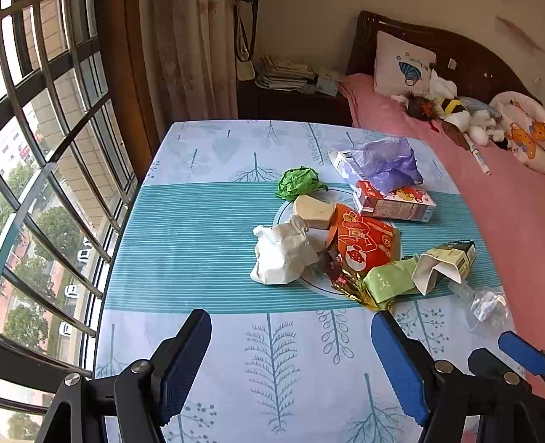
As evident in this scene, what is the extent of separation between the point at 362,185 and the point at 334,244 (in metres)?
0.12

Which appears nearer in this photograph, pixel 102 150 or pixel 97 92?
pixel 97 92

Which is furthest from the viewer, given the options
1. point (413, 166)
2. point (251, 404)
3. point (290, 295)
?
point (413, 166)

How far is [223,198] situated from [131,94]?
22.49 inches

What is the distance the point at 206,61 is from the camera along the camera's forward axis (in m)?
0.82

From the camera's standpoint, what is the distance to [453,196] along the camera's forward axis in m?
0.48

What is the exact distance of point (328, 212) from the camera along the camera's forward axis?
1.255ft

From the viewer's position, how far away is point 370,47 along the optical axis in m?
1.12

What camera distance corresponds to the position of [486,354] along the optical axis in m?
0.11

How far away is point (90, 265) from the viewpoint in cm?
60.3

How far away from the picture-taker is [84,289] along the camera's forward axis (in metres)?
0.58

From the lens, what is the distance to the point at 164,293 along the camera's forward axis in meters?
0.32

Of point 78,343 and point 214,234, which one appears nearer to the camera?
point 214,234

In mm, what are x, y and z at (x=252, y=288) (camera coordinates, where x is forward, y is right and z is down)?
(327, -27, 86)

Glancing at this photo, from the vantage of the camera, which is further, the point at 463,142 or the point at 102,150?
the point at 463,142

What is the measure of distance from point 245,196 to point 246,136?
184 mm

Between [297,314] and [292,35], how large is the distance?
1445 mm

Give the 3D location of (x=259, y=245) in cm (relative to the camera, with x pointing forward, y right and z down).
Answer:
(33.3, -1.7, 3.1)

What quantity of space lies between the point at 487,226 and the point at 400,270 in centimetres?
58.9

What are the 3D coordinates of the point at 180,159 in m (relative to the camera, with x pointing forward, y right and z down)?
(0.489, -0.185, -0.128)

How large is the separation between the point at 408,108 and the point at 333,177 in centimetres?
89.7

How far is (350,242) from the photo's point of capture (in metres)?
0.35

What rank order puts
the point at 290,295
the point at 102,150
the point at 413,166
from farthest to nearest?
the point at 102,150
the point at 413,166
the point at 290,295
